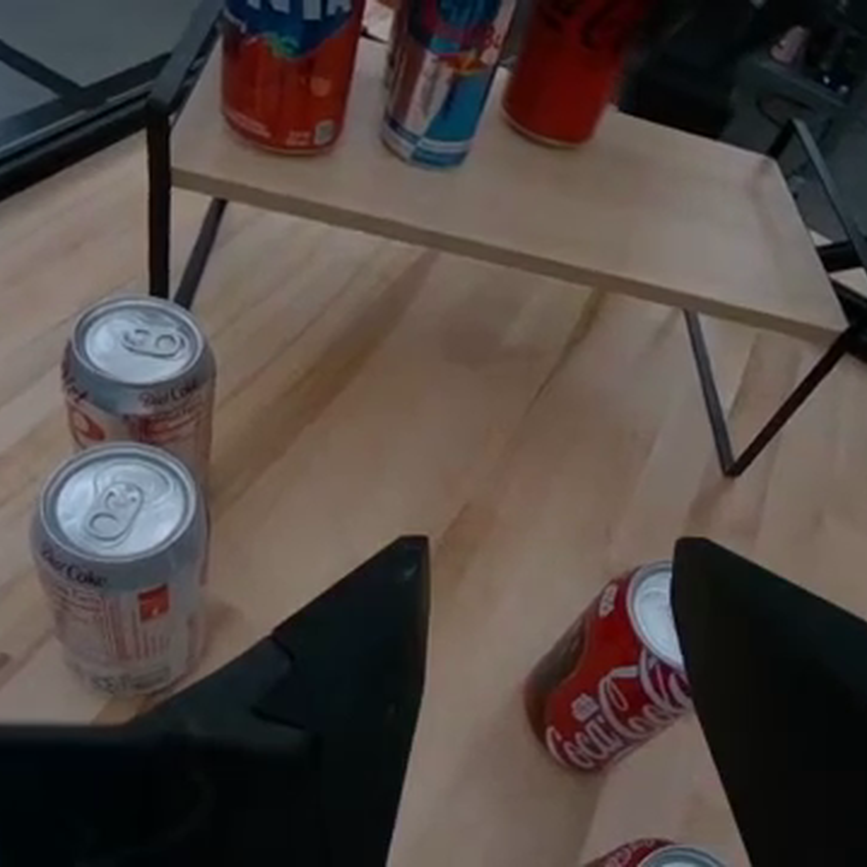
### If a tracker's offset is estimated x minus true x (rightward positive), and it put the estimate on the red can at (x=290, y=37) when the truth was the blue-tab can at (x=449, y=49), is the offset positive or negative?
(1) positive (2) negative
(2)

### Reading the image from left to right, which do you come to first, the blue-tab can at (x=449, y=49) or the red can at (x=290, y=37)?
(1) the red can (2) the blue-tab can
(1)

